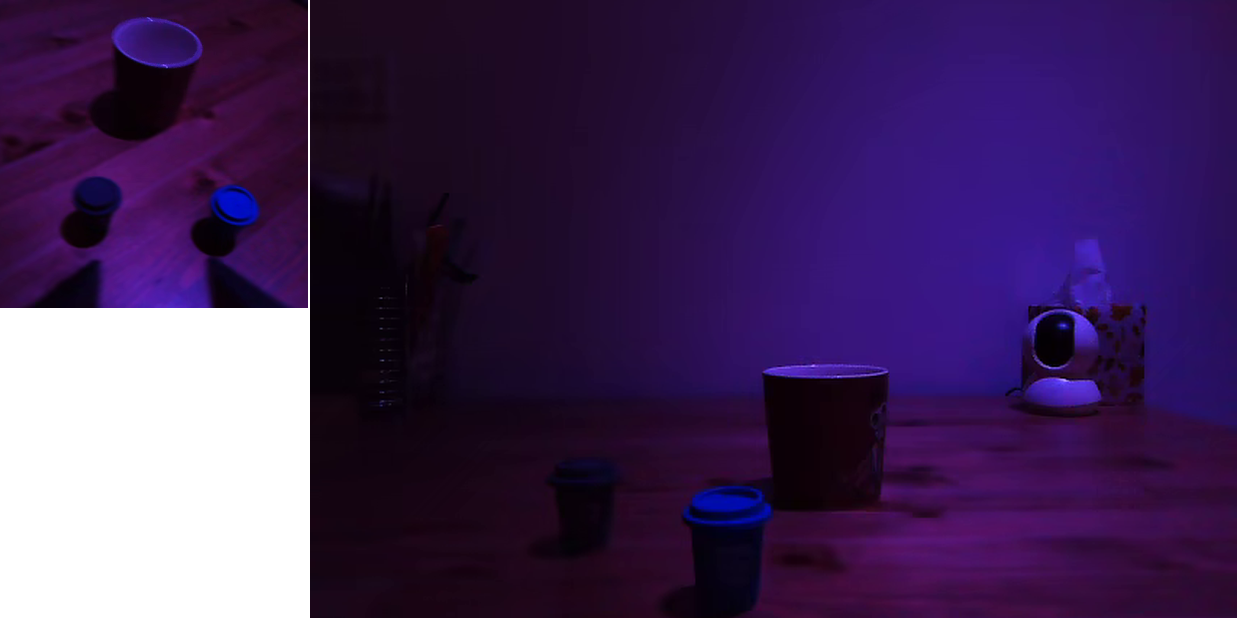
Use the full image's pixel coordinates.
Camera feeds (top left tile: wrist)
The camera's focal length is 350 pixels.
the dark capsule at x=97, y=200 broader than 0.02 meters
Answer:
yes
